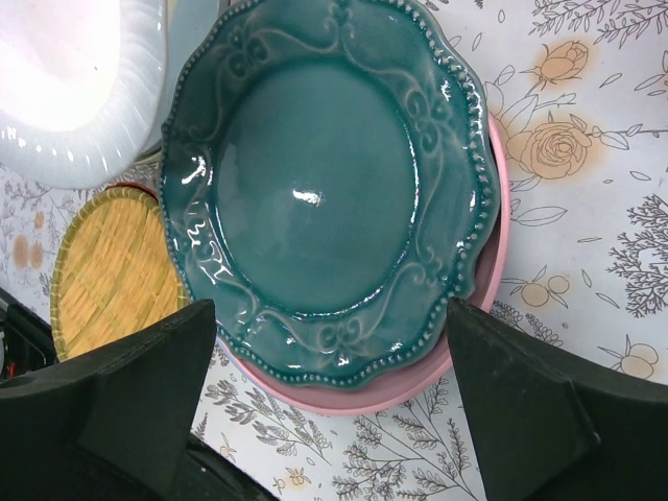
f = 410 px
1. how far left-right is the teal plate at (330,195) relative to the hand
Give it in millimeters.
1 left
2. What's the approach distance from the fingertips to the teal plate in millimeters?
76
